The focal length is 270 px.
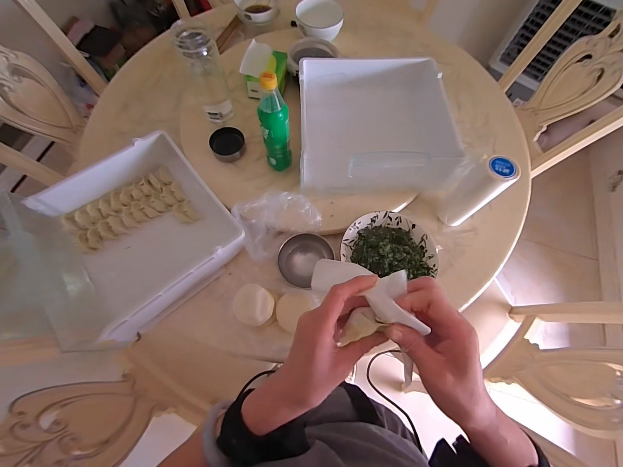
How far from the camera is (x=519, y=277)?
49.77 inches

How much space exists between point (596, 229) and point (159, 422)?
188.6cm

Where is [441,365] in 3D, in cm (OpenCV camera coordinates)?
(11.0, 11.2, 22.6)

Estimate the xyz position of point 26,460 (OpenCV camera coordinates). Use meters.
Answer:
(-0.444, 0.354, 0.415)

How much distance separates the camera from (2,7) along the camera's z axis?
758 millimetres

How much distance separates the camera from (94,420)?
21.15 inches

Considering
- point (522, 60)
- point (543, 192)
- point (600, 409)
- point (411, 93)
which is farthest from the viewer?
point (543, 192)

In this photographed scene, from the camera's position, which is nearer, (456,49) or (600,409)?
(600,409)

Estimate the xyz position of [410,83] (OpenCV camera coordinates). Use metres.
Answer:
(0.266, -0.403, 0.717)

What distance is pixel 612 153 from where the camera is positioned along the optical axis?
50.73 inches

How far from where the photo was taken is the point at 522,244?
127.5 cm

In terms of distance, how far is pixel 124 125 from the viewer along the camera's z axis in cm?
77.9

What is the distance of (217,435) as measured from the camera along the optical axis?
0.261m

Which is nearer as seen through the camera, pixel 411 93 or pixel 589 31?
pixel 411 93

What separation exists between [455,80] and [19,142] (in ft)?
8.599

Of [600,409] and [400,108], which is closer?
[600,409]

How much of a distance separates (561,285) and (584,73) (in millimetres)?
851

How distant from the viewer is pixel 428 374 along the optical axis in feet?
0.754

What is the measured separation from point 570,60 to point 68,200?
1.527m

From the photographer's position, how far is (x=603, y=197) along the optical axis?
1305mm

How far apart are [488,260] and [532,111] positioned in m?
0.746

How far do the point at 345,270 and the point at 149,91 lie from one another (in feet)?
2.981

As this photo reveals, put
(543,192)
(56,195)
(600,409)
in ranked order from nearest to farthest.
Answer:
(600,409) → (56,195) → (543,192)
